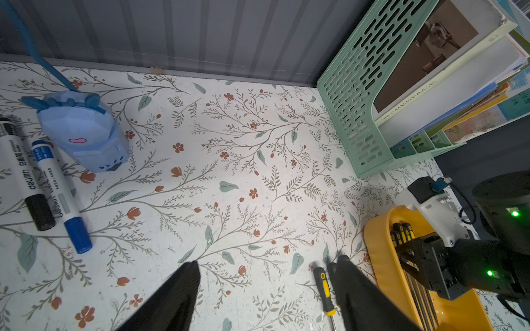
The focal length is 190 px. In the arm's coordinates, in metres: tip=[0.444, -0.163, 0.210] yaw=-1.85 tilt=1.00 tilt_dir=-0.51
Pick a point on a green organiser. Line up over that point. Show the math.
Green organiser: pixel (352, 80)
Where the gripper would land: (217, 271)
Error right in the image ≈ 0.226 m
Error up in the image ≈ 0.330 m
Image right, in the arm's axes = (cos(yaw), sin(yaw)) = (cos(-1.85), sin(-1.85)) = (-0.276, -0.961)
Image up, in the arm's axes = (-sin(yaw), cos(yaw)) = (0.961, -0.276)
Move = error right * image right + error up * image up = 0.226 * (-0.276, -0.961) + 0.330 * (0.961, -0.276) = (0.255, -0.308) m
Target = tip + move = (0.444, -0.163) + (0.255, -0.308) = (0.699, -0.471) m
Distance to move = sqrt(0.255^2 + (-0.308)^2) = 0.400 m
Lined up before the move (within 0.02 m)? 0.400 >= 0.02, so no
